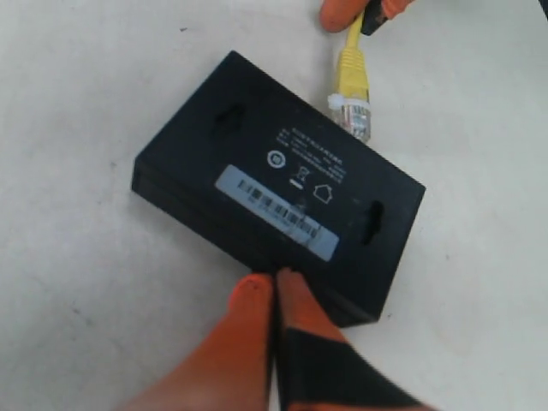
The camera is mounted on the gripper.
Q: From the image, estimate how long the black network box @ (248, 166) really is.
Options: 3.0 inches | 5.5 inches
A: 3.0 inches
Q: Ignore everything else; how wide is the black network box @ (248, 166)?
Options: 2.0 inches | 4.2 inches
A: 2.0 inches
